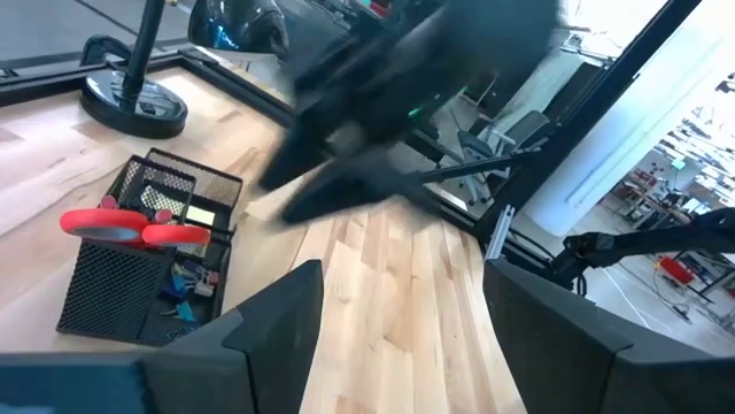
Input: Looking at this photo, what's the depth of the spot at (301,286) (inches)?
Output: 3.3 in
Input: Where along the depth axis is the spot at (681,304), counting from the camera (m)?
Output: 4.038 m
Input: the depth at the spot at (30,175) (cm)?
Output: 35.1 cm
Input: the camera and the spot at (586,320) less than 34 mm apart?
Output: no
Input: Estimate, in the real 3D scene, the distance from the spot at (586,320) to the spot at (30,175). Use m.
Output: 0.465 m
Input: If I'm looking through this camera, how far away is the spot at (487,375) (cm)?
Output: 48.1 cm
